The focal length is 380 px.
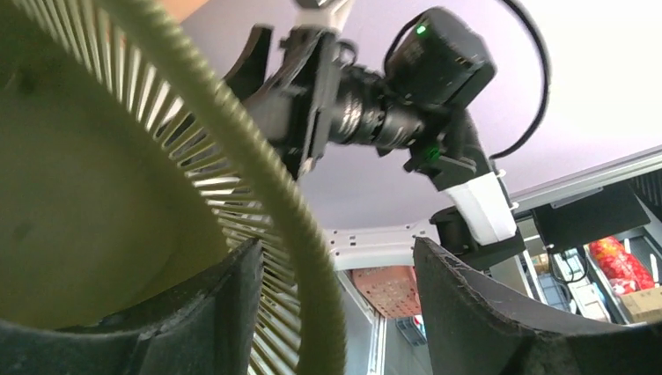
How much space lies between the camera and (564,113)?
710 millimetres

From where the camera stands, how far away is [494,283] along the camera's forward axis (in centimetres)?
9.2

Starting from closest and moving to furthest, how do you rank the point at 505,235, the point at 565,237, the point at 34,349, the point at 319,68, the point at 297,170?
1. the point at 34,349
2. the point at 319,68
3. the point at 297,170
4. the point at 505,235
5. the point at 565,237

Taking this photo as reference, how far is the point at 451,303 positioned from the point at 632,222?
3.113 ft

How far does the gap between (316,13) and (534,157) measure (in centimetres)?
66.8

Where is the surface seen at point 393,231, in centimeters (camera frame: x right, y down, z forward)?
(9.2, 6.6, 55.3)

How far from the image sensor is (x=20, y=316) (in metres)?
0.18

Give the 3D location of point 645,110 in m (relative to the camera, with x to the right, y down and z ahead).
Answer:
(0.587, -0.144, 0.684)

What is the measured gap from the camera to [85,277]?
0.20 meters

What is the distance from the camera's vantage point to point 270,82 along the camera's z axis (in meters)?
0.24

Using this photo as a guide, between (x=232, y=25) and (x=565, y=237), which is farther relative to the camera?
(x=565, y=237)

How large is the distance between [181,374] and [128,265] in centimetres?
15.7

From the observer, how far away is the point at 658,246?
3.97 meters

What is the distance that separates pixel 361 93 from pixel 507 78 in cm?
52.9

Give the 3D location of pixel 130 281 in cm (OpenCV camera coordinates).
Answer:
(-10.8, 5.1, 20.5)

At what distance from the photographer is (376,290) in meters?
1.00

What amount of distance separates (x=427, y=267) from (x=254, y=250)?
5.7 centimetres

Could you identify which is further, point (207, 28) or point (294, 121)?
point (207, 28)

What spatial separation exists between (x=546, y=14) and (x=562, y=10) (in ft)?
0.08

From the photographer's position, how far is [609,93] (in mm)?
679

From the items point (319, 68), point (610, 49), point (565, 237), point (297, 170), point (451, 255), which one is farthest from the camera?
point (565, 237)

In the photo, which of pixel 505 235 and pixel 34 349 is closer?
pixel 34 349

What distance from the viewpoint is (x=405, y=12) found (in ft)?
2.14
